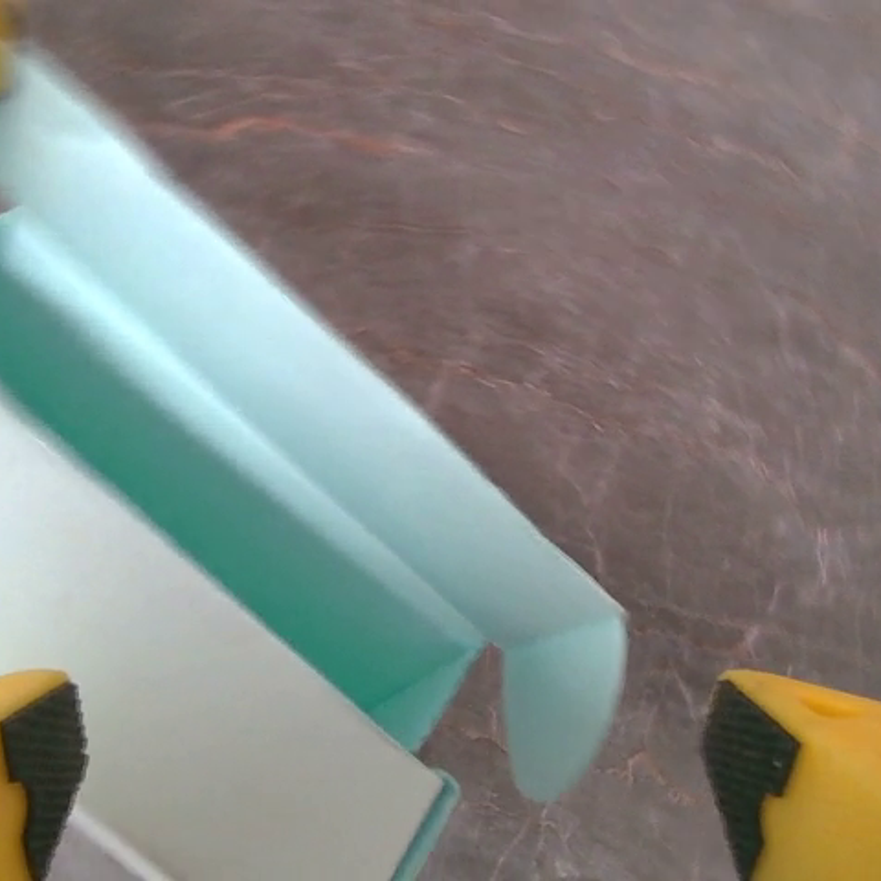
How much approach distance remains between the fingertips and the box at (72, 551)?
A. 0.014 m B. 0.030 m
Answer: B.
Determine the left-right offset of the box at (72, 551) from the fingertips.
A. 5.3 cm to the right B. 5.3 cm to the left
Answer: B.
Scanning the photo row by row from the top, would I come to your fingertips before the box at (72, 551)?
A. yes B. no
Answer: B.
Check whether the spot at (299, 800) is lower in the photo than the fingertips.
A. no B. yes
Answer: B.
